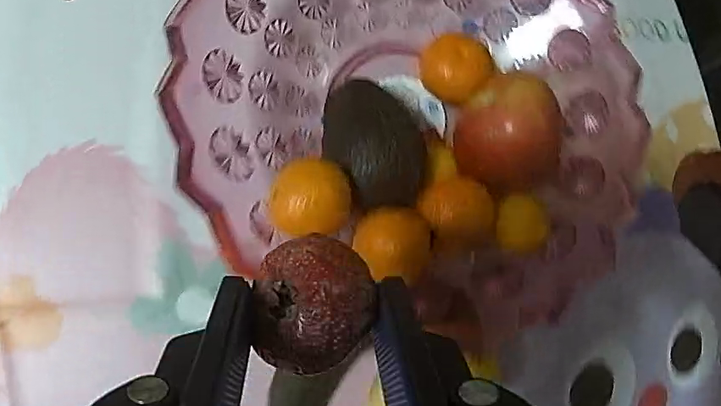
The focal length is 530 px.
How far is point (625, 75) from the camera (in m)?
0.272
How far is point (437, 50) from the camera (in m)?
0.298
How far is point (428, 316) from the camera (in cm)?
24.3
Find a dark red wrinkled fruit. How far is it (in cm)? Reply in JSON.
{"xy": [313, 290], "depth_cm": 11.1}
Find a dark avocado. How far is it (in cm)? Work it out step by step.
Location: (374, 141)
Edge pixels: (335, 88), (415, 200)
Span in pixels = sqrt((415 - 335)^2 + (200 - 88)^2) = 138 px
Physical span ≈ 7.3 cm
Distance = focal length * physical span / span in pixels = 530 * 7.3 / 138 = 28.0 cm
